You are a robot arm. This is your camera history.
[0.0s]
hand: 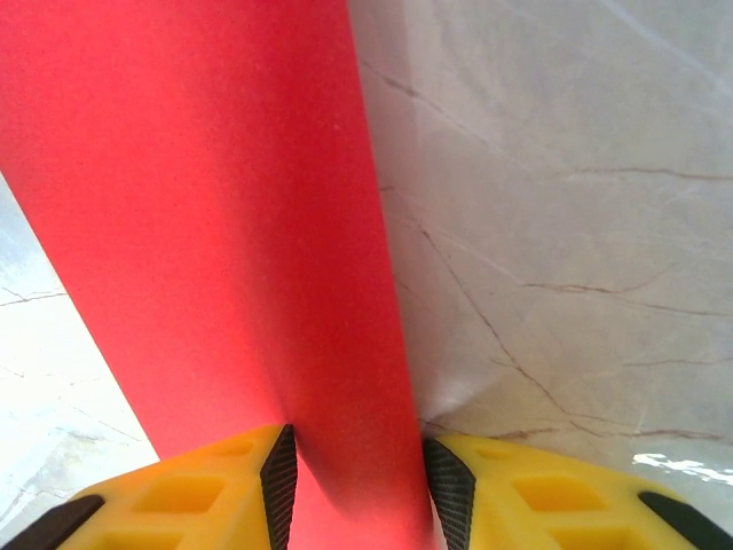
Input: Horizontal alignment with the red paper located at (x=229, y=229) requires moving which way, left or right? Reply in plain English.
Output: To grasp the red paper located at (x=229, y=229), the jaws have to slide left.
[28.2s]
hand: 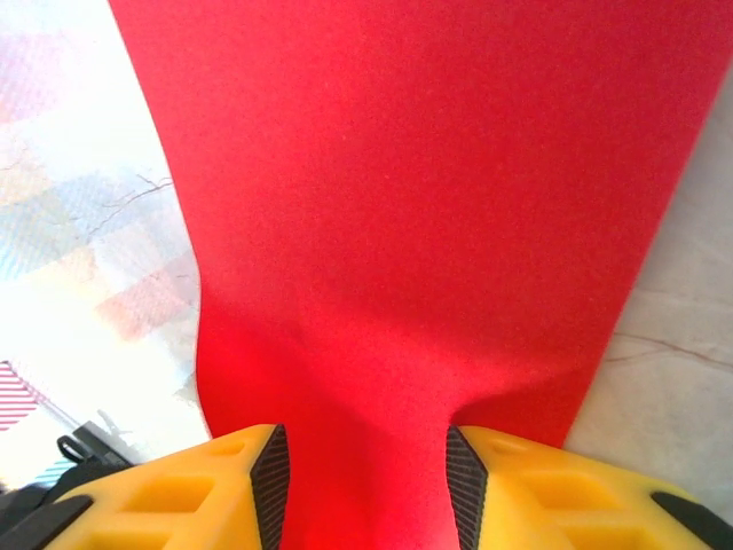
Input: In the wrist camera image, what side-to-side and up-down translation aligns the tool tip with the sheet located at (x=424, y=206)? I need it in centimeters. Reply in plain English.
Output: To center the sheet located at (x=424, y=206) on the tool axis, the gripper moves 0.8 centimetres to the right and 5.2 centimetres up.
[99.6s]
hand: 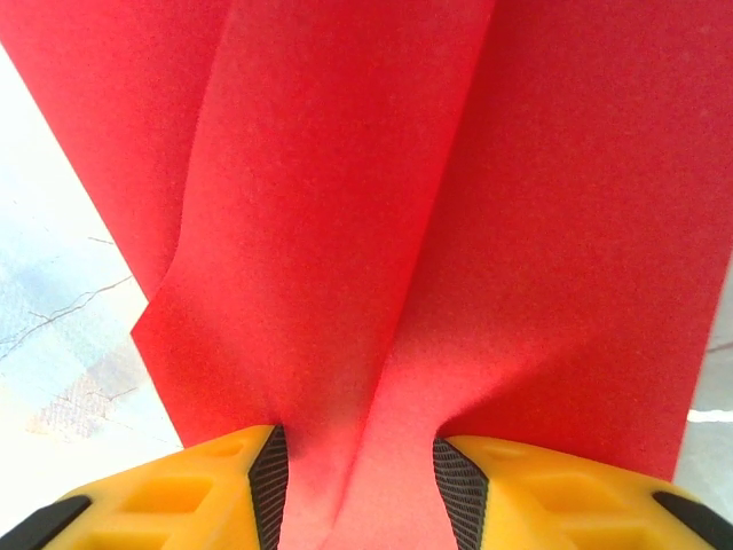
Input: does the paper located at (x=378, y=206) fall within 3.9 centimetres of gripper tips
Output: no
